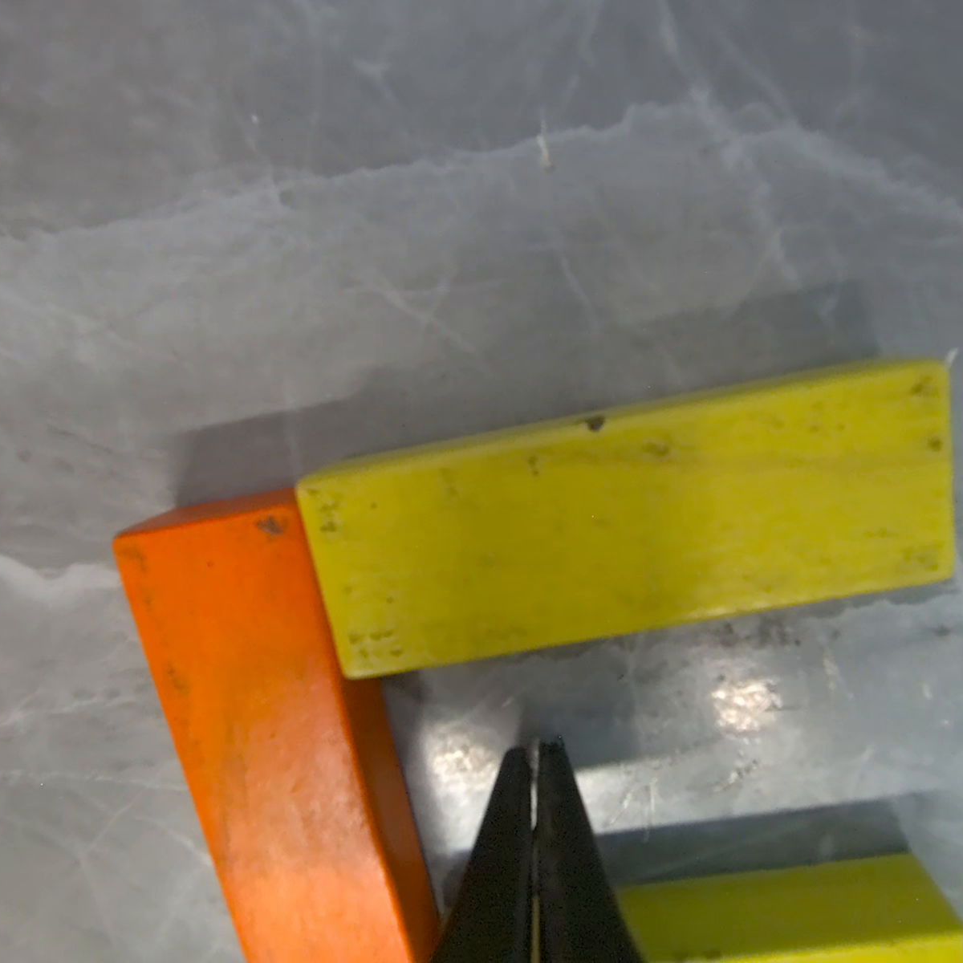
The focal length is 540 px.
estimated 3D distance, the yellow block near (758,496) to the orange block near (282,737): 3 inches.
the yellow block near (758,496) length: 3 inches.
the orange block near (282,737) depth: 3 inches.
